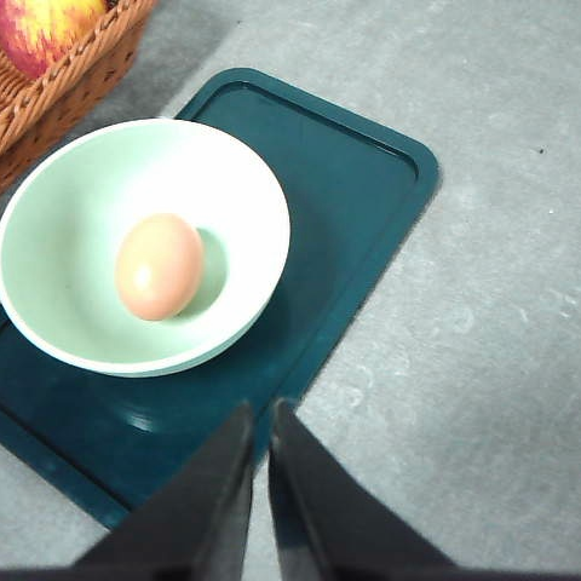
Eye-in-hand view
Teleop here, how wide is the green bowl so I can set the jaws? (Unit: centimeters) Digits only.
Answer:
13.0
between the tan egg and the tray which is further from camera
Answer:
tray
